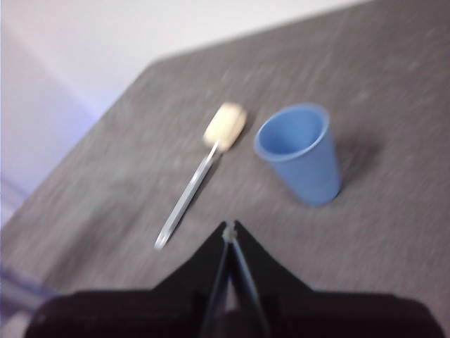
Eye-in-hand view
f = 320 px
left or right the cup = right
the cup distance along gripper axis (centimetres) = 26.8
